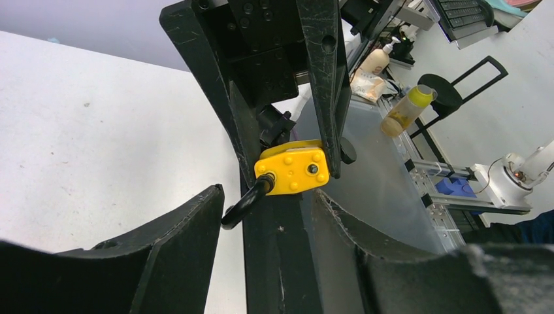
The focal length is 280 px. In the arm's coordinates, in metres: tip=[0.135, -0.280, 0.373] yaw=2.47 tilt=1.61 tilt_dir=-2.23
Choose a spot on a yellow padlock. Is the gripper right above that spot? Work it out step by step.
Yellow padlock: pixel (293, 160)
Going straight down, the gripper lands: below the picture
Error right in the picture ≈ 0.016 m
Error up in the picture ≈ 0.027 m
Picture right, in the arm's axes = (cos(yaw), sin(yaw)) = (cos(2.47), sin(2.47)) = (-0.783, 0.622)
Picture up, in the arm's axes = (-sin(yaw), cos(yaw)) = (-0.622, -0.783)
Move = error right × picture right + error up × picture up = 0.016 × (-0.783, 0.622) + 0.027 × (-0.622, -0.783) = (-0.029, -0.011) m
Target = tip + move = (0.135, -0.280) + (-0.029, -0.011) = (0.106, -0.291) m
Distance to move = √((-0.029)² + (-0.011)²) = 0.031 m
Lined up (within 0.02 m)? 0.031 ≥ 0.02, so no
